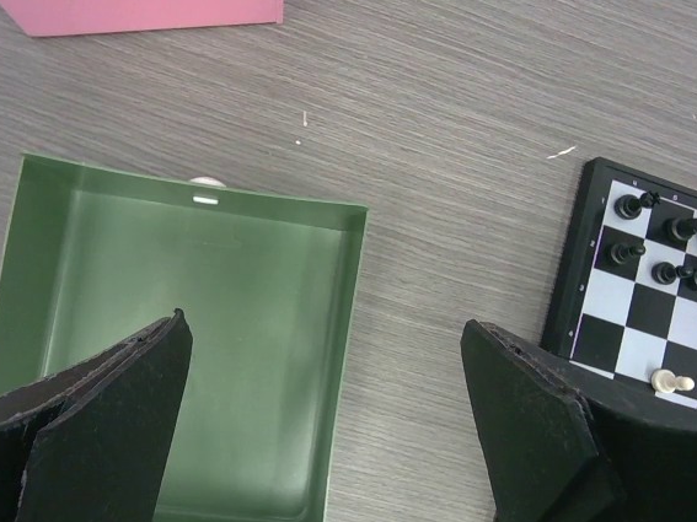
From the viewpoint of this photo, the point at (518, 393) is 11 cm away.
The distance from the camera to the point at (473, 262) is 33 cm.
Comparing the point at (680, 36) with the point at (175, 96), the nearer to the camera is the point at (175, 96).
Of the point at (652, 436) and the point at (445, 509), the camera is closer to the point at (652, 436).
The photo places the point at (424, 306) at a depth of 32 cm.
